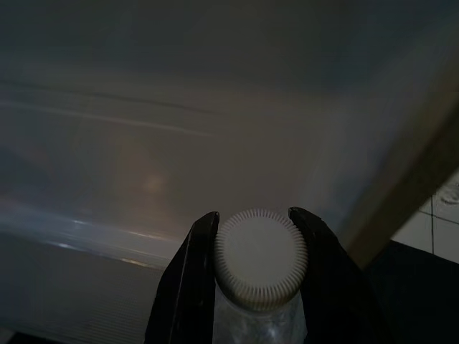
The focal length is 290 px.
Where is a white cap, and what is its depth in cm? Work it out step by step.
Pixel: (260, 251)
Edges: (261, 209), (261, 310)
Span in pixels = 310 - 209 = 101 px
Real span ≈ 2.8 cm
Distance = focal length * real span / span in pixels = 290 * 2.8 / 101 = 8.0 cm
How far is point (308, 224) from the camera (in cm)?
9.0
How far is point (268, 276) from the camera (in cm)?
7.8
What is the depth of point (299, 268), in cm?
7.9
